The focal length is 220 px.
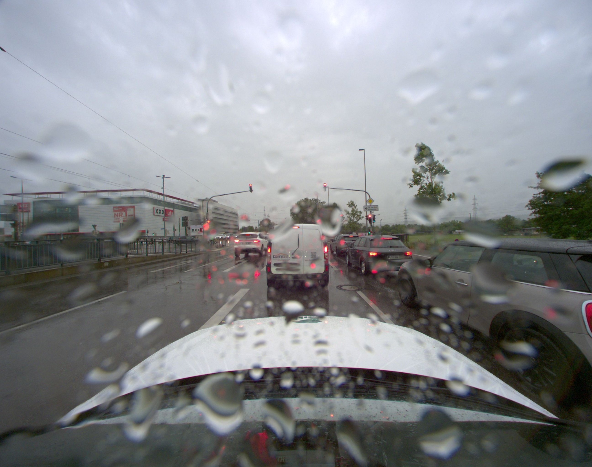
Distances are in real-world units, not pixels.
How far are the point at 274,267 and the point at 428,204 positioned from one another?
48.5 ft

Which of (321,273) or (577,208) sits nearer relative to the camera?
(321,273)

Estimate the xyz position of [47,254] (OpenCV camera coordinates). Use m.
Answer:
(-8.44, 0.75, 7.41)

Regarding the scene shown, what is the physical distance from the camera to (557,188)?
96.7 feet

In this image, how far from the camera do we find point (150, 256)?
12.3 meters

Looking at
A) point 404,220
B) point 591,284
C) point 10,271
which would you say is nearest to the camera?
point 591,284

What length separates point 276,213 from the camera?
5990mm

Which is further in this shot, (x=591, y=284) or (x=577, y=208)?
(x=577, y=208)

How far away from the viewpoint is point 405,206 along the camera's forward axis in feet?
72.0

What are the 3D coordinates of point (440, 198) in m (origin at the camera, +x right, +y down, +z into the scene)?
(10.63, -2.51, 16.78)

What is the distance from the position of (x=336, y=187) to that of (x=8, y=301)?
72.4ft

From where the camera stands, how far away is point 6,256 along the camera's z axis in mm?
6355

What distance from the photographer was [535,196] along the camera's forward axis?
3110 cm

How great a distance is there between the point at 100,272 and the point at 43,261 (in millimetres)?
1631

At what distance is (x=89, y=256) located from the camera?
350 inches

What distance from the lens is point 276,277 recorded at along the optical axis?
579 cm

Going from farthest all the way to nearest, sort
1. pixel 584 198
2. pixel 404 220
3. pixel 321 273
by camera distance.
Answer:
pixel 584 198 → pixel 404 220 → pixel 321 273

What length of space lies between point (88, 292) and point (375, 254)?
11.0m

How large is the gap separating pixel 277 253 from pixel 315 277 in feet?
3.95

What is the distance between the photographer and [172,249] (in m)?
14.7

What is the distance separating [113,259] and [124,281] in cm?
125

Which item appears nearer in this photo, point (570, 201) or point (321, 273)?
point (321, 273)

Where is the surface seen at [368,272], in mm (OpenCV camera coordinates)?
(2293, 1334, 7415)
